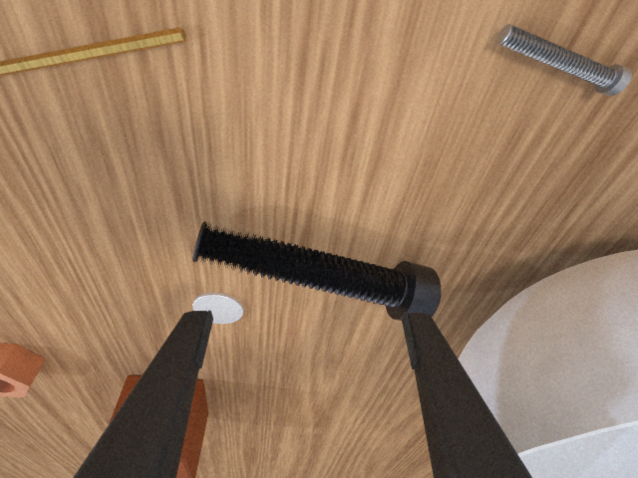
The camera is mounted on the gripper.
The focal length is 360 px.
1. If I wanted my jaws lined up with the coin, how far would I slide sideways? Answer in millimeters.
45 millimetres left
2. how far from the driver bit are the gripper tips right now
Answer in millimeters.
Approx. 96 millimetres
3. From the tips of the fingers, how far forward along the approach axis is the bolt located at <325, 271>? Answer in millimeters.
Approx. 22 millimetres
4. For alignment with the nut, would you move the gripper left or right?
Left
